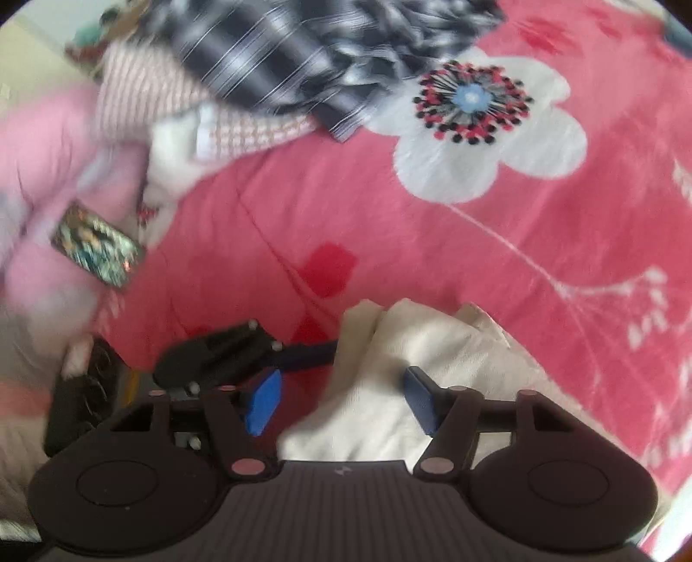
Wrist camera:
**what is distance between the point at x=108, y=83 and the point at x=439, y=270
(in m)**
0.375 m.

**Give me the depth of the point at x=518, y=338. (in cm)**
19.8 cm.

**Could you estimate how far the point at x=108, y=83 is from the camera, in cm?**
21.1 cm.

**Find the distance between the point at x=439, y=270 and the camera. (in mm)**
238 mm.

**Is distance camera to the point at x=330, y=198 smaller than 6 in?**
No.

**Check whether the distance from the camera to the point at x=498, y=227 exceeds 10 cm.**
Yes.

